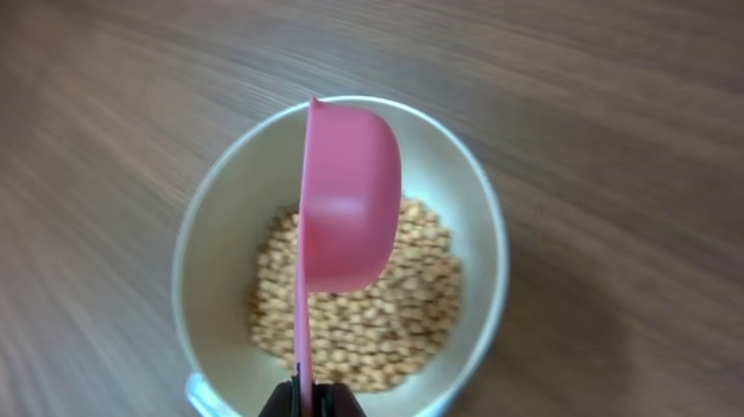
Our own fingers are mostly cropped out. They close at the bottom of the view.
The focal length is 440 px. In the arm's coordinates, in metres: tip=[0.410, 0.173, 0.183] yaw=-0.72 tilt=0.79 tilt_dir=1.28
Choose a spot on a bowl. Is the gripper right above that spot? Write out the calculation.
Bowl: at (251, 184)
Going straight down, the gripper lands at: (313, 404)
Gap right in the picture ~ -0.090 m
Gap up in the picture ~ 0.111 m
Picture right, in the arm's axes = (cos(yaw), sin(yaw)) = (cos(-0.72), sin(-0.72)) = (0.752, -0.659)
Picture up, in the arm's axes = (-sin(yaw), cos(yaw)) = (0.659, 0.752)
Move = gap right * picture right + gap up * picture up = -0.090 * (0.752, -0.659) + 0.111 * (0.659, 0.752) = (0.005, 0.143) m
Target = tip + move = (0.410, 0.173) + (0.005, 0.143) = (0.415, 0.316) m
Distance to move = sqrt(0.005**2 + 0.143**2) = 0.143 m
Lined up (within 0.02 m)? 0.143 >= 0.02, so no
